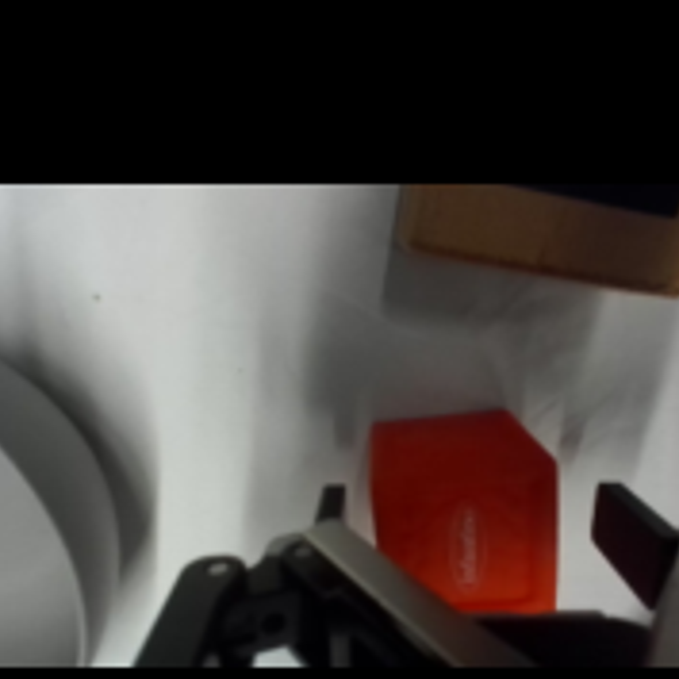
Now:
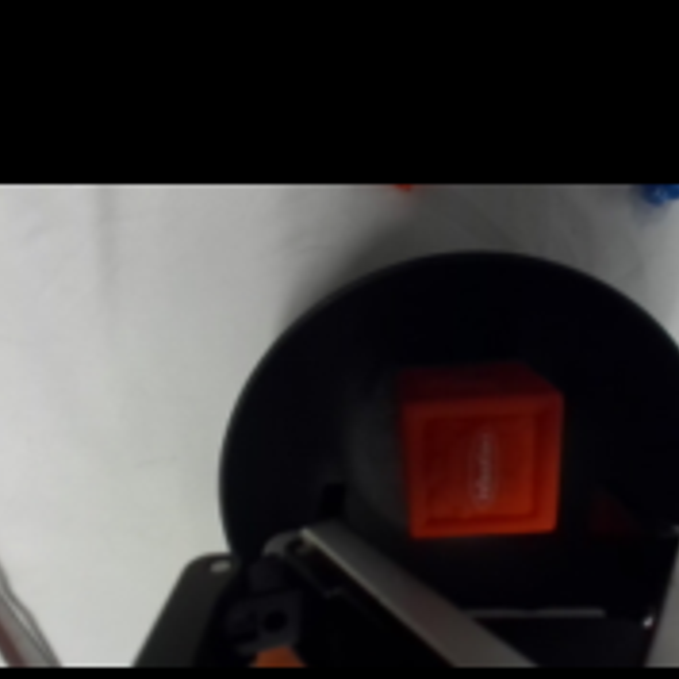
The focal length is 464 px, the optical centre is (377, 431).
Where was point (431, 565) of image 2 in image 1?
out of view
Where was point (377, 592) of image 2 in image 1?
on the gripper
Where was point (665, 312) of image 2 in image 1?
out of view
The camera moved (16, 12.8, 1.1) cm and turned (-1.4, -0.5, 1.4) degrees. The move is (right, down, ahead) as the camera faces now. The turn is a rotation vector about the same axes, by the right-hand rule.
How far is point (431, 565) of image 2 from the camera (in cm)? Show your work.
Match in image 1: out of view, so can't triangulate
Depth ≈ 22.8 cm
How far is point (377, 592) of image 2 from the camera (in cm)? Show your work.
Match in image 1: it moves with the camera, so can't triangulate
Depth ≈ 8.8 cm
